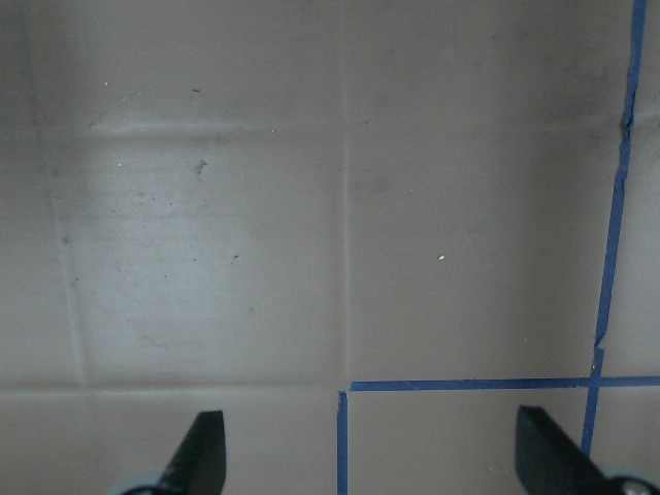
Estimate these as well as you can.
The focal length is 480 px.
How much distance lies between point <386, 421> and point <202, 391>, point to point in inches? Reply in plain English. Between point <386, 421> and point <202, 391>, the distance is 7.0 inches.
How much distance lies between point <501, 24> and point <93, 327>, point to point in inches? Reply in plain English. Between point <501, 24> and point <93, 327>, the distance is 17.3 inches.
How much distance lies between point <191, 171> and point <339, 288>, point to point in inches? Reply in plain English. Between point <191, 171> and point <339, 288>, the distance is 6.4 inches.
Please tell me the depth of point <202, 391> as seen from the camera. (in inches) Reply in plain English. The depth of point <202, 391> is 18.0 inches.
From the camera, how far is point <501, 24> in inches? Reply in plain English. Point <501, 24> is at a depth of 14.9 inches.
